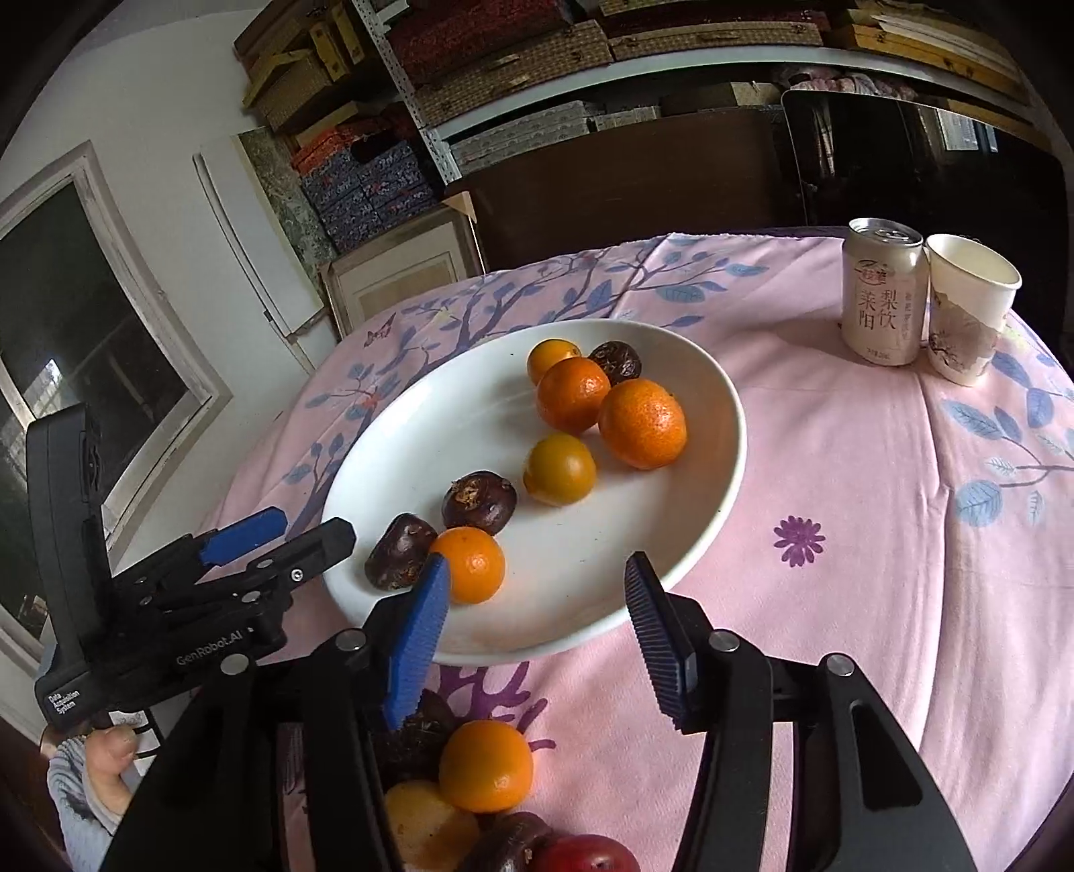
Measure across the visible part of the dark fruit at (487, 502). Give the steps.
Real span ≈ 3.9 cm
Edges: (444, 495), (514, 507)
Apparent span = √((514 - 444)² + (507 - 495)²) = 71 px
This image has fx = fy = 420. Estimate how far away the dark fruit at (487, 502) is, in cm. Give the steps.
Depth = focal length × real span / apparent span = 420 × 3.9 / 71 = 23.1 cm
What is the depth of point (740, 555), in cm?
16.9
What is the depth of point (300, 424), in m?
0.434
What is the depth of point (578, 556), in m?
0.194
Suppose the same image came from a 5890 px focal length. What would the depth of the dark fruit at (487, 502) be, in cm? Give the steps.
Depth = focal length × real span / apparent span = 5890 × 3.9 / 71 = 323.5 cm
